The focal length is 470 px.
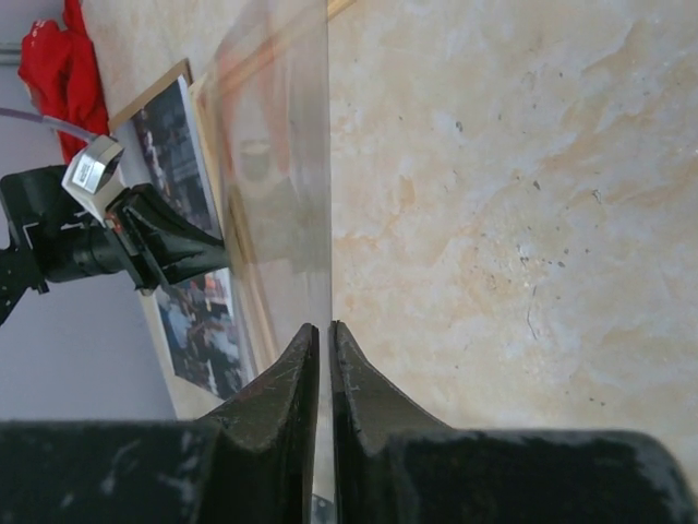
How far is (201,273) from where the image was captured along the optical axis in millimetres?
497

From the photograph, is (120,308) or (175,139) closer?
(175,139)

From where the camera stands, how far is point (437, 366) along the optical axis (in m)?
0.327

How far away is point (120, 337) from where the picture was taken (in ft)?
2.817

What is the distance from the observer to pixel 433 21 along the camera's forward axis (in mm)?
266

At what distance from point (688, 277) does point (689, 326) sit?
0.88 inches

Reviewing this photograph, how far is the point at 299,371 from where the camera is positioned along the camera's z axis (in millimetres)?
99

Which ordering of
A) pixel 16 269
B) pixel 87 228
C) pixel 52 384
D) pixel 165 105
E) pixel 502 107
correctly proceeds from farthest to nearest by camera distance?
pixel 52 384 → pixel 165 105 → pixel 87 228 → pixel 16 269 → pixel 502 107

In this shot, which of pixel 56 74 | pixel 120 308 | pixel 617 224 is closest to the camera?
pixel 617 224

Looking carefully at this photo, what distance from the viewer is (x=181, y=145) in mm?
537

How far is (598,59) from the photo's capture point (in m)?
0.211

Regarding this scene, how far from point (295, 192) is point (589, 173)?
237 mm

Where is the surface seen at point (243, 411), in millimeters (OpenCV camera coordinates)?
(-18, 25, 78)

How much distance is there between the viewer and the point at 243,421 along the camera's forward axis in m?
0.073

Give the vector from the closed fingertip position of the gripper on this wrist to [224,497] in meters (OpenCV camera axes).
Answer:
(-0.001, -0.005, -0.117)

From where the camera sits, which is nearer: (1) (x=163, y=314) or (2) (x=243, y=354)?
(2) (x=243, y=354)

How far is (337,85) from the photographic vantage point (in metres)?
0.335

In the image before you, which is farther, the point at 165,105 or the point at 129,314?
the point at 129,314

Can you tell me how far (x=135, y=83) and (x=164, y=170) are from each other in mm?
122

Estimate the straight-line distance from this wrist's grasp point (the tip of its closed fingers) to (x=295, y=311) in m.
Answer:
0.300

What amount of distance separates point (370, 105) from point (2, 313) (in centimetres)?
39.0

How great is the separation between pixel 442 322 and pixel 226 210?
10.98 inches

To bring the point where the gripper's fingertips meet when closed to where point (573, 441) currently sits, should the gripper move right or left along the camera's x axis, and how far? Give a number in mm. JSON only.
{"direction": "right", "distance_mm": 24}

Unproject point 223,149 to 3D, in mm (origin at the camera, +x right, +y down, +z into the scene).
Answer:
(-126, -113, 469)

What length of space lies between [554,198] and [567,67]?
2.42 inches

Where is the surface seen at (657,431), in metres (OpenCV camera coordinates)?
(0.150, 0.082, 0.230)

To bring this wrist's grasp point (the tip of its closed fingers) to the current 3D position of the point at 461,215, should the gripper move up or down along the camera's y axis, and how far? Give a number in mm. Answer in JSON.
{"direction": "up", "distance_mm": 49}
